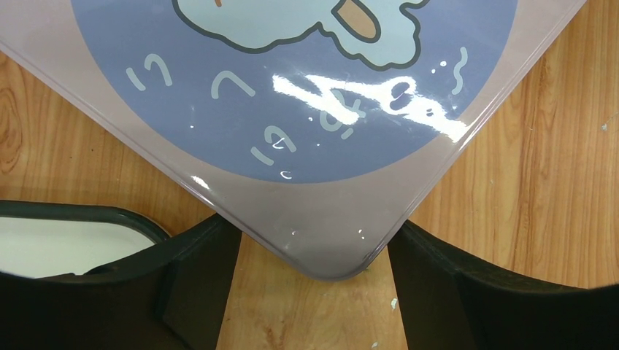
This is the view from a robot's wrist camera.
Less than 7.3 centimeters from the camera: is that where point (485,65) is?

no

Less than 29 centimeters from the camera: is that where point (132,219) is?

yes

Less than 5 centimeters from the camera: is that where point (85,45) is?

no

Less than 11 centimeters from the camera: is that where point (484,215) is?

no

